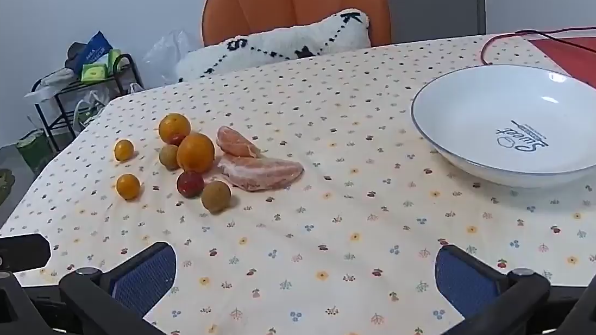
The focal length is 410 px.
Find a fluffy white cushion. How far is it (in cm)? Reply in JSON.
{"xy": [339, 32], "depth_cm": 95.1}
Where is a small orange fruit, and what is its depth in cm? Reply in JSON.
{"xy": [197, 147], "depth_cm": 39.4}
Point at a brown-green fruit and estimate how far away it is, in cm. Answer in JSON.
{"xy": [215, 197], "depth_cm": 34.5}
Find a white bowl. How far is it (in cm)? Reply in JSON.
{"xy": [514, 126], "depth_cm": 36.9}
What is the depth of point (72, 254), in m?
0.328
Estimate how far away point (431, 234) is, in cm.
28.1
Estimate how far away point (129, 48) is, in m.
2.038
